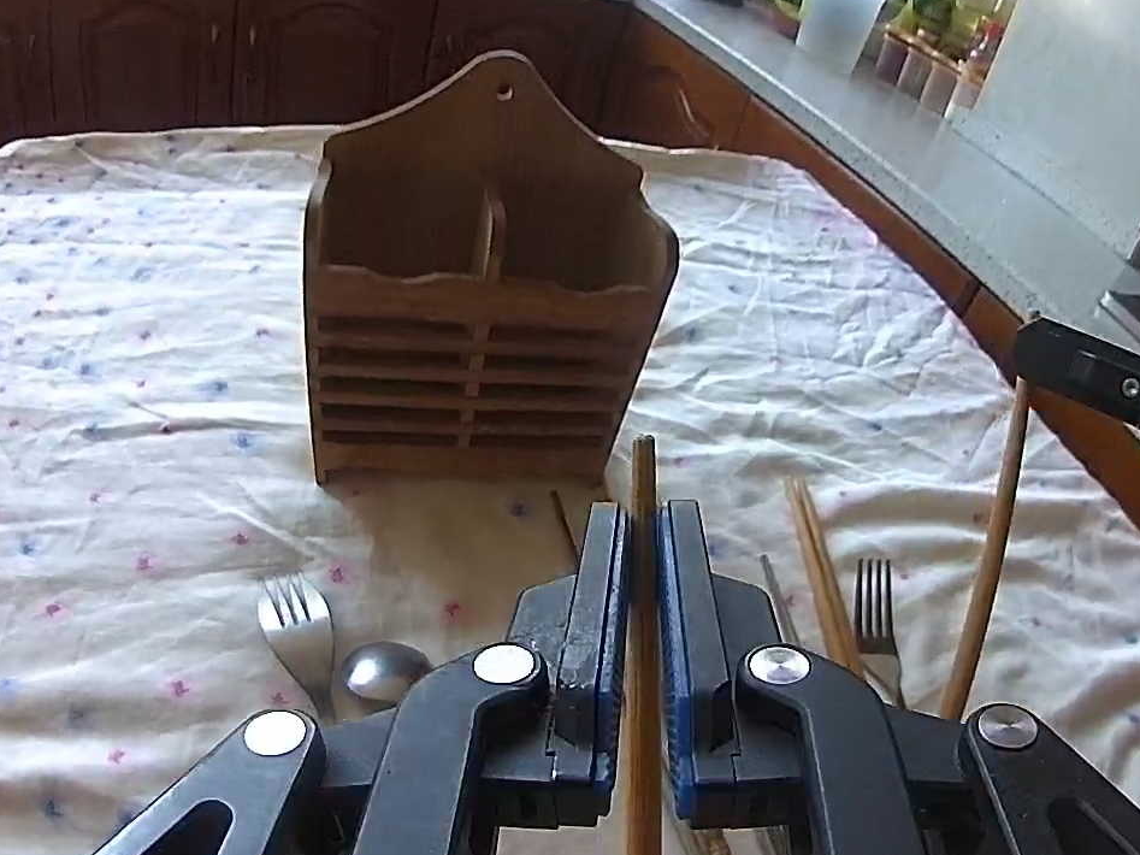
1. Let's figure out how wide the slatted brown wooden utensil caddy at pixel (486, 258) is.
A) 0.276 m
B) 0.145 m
B) 0.145 m
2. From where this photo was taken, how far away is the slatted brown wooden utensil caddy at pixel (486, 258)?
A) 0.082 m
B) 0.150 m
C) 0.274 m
C) 0.274 m
